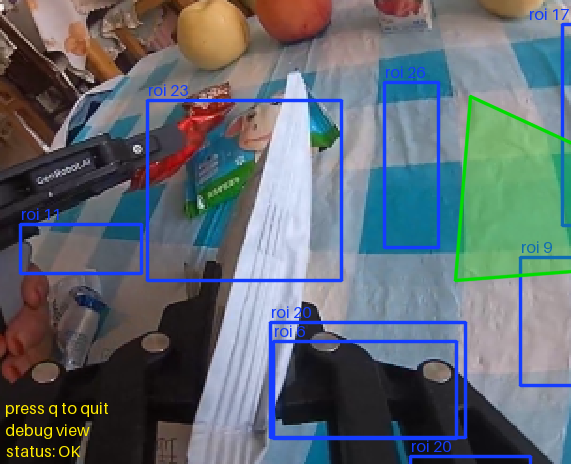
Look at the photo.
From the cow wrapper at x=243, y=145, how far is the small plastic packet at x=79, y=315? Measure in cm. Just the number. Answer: 16.3
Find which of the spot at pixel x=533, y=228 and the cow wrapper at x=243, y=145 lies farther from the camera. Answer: cow wrapper at x=243, y=145
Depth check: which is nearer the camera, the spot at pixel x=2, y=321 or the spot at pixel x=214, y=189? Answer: spot at pixel x=2, y=321
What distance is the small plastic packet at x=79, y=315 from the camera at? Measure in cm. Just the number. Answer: 21.2
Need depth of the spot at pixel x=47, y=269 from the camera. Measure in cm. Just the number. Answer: 30.4
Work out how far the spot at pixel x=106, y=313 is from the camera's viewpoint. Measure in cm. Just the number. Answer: 24.0
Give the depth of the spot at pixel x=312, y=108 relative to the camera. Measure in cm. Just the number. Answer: 23.6
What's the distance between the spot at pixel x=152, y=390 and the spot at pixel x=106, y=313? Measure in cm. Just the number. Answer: 20.1
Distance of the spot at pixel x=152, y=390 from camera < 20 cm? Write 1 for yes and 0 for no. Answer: 1
